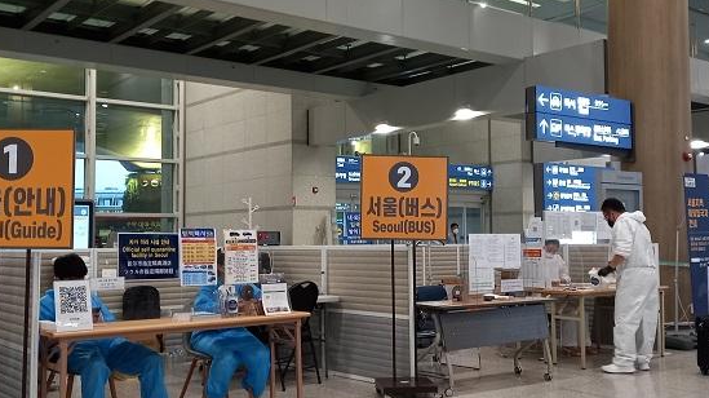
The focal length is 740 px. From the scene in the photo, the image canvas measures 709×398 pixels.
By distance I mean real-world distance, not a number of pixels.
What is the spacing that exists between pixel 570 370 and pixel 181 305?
3.50 m

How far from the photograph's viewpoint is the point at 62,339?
12.5 ft

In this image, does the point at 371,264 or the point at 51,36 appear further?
the point at 51,36

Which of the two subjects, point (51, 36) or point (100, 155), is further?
point (100, 155)

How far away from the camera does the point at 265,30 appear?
30.8 feet

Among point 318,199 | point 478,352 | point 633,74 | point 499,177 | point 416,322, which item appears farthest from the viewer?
point 499,177

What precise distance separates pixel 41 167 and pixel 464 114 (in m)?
7.30

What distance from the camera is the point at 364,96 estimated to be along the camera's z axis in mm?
11814

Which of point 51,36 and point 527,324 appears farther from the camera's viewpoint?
point 51,36

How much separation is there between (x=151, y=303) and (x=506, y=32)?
18.9ft

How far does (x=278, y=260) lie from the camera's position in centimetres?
700

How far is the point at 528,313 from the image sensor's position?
244 inches

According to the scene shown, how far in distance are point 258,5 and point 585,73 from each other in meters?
4.09

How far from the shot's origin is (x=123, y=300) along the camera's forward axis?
588 centimetres

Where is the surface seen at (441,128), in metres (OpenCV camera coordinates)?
(1.81, -1.47, 15.75)

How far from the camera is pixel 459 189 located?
47.3 ft

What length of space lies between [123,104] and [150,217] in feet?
7.21

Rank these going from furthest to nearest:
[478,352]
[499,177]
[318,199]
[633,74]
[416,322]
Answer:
[499,177] → [318,199] → [633,74] → [478,352] → [416,322]

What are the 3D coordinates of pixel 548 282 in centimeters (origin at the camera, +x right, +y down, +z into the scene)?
(181, 78, 708)

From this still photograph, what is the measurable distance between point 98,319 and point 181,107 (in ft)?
34.9

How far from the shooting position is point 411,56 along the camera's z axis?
10.9 m

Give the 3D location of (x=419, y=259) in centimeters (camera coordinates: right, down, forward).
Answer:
(57, 54, 669)

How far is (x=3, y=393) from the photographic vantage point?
4.24 m
